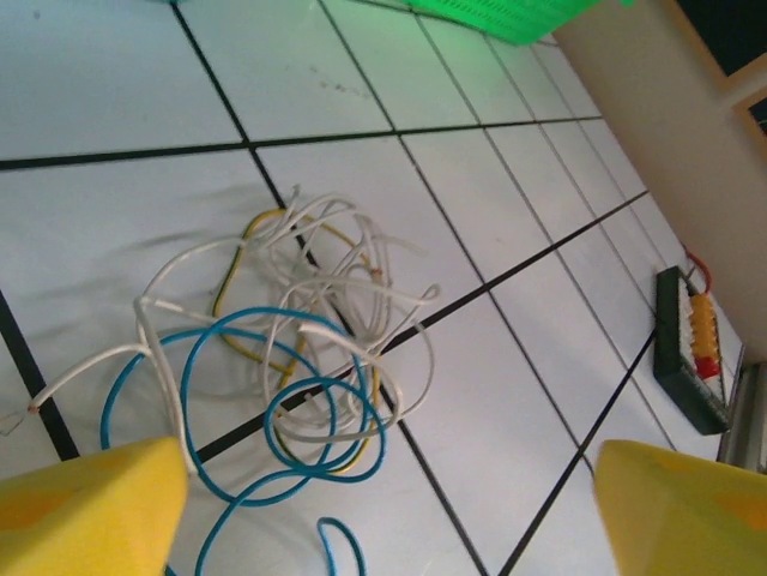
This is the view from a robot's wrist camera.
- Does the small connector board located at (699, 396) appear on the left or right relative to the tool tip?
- Right.
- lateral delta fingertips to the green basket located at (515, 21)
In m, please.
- Right: 0.111m.
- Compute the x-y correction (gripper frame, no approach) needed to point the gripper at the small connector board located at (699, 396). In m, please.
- Right: 0.227m; down: 0.146m.
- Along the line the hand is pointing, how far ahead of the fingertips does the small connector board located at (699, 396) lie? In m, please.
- 0.202m.
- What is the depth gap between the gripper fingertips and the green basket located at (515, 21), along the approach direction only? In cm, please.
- 39.2cm.
